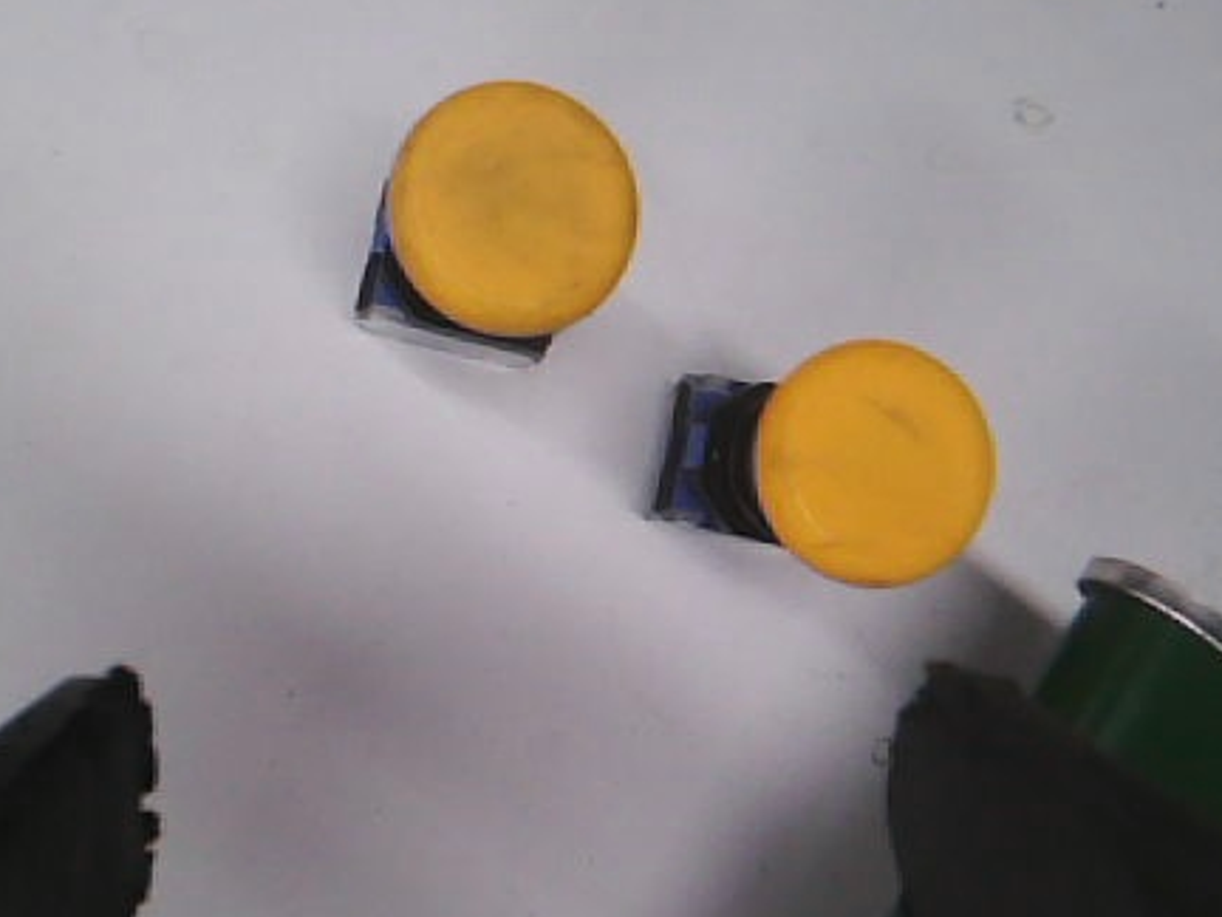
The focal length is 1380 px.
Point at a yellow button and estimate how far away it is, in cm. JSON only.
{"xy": [513, 182], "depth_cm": 20.7}
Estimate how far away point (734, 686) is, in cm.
28.6
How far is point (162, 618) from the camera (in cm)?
26.8
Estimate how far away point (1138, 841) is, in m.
0.086
